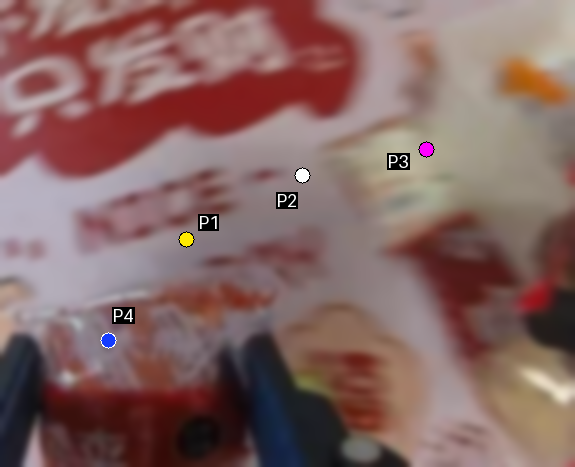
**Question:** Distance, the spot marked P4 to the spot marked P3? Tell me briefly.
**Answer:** It's about 27.5 cm.

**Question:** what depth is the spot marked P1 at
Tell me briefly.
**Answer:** Depth: 29.9 cm.

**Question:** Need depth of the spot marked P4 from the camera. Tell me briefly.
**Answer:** 10.2 cm or so.

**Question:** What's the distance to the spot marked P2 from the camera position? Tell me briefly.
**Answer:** Somewhere near 33.1 cm.

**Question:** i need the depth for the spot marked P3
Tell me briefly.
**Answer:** Roughly 33.3 cm.

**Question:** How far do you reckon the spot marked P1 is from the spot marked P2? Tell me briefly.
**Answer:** Close to 8.4 cm.

